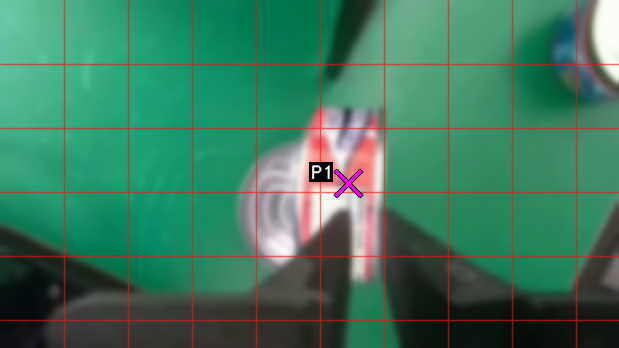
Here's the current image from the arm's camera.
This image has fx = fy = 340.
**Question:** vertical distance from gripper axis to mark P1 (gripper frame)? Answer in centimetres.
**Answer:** 0.6 cm up

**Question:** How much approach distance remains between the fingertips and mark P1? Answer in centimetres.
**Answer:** 2.0 cm

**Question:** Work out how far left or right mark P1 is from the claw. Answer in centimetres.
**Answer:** 0.5 cm left

